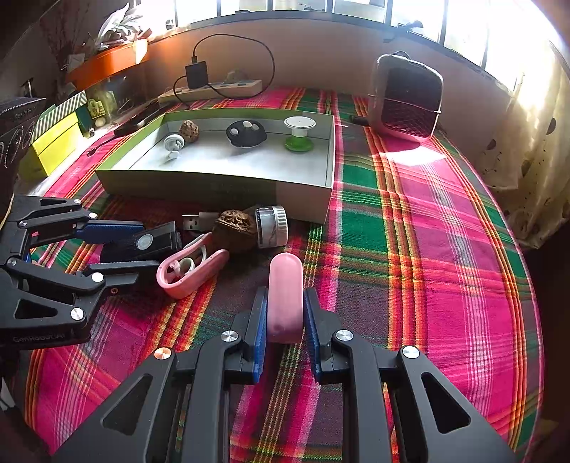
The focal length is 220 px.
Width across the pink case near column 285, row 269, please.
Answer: about 0.017 m
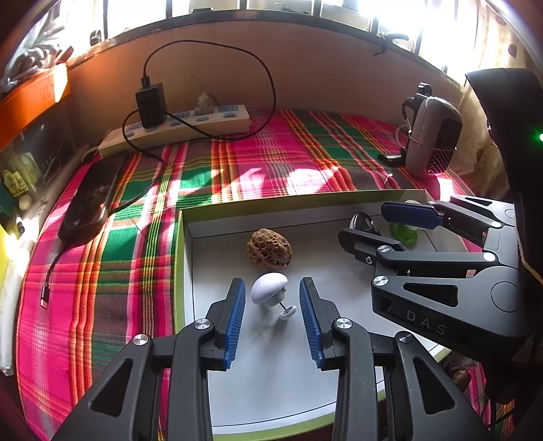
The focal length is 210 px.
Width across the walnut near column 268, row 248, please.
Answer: about 0.030 m
